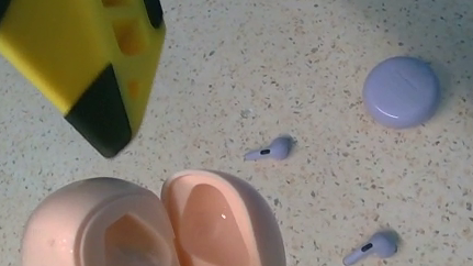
The open pale pink charging case at [157, 256] or the round purple case at [403, 91], which one's closer? Answer: The open pale pink charging case
How wide does the hand have to open to take the round purple case at [403, 91], in centimetres? Answer: Around 4.9 cm
